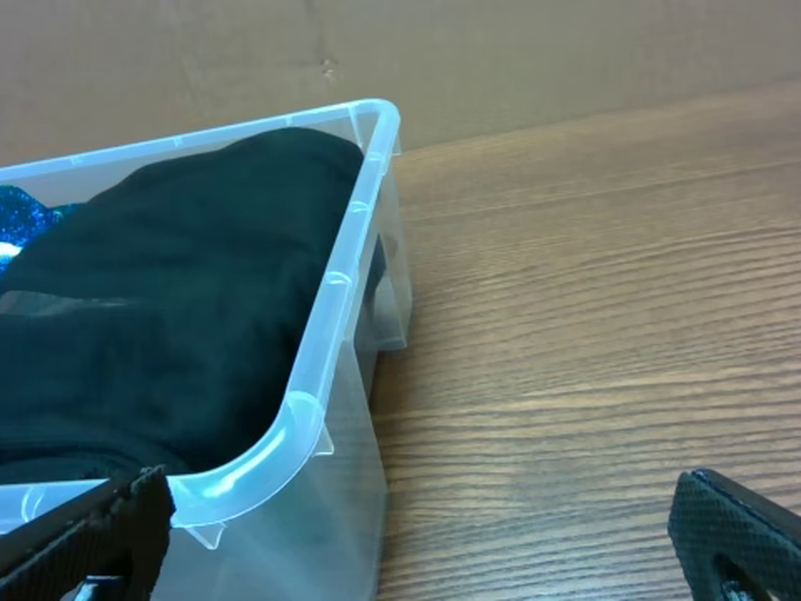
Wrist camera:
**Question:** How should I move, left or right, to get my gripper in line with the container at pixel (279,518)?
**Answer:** left

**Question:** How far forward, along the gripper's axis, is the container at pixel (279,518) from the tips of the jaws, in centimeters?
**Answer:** 5.3

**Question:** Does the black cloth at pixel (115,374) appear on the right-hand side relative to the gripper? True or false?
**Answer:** false

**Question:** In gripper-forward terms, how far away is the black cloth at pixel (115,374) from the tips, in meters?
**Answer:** 0.095

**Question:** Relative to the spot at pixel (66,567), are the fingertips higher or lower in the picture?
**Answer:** higher

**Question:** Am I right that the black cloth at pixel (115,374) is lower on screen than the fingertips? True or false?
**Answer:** false

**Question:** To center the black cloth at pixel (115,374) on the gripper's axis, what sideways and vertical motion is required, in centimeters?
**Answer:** left: 11.2 and down: 3.6

